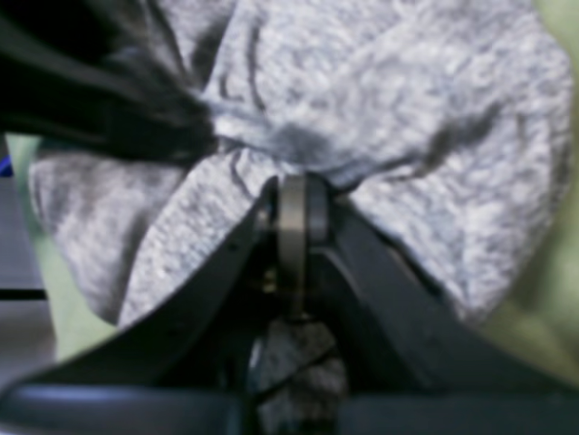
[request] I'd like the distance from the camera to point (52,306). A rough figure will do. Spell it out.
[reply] two hundred sixteen millimetres
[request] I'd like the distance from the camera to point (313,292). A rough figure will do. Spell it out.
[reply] ninety-seven millimetres
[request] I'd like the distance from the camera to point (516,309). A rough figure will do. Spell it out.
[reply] ninety-three millimetres
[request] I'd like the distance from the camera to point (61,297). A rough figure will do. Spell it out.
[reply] two hundred twelve millimetres
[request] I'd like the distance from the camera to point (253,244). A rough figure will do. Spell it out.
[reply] eighty-four millimetres
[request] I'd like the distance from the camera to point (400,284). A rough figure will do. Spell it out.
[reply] seventy millimetres
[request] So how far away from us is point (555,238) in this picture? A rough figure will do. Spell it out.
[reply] ninety-one millimetres
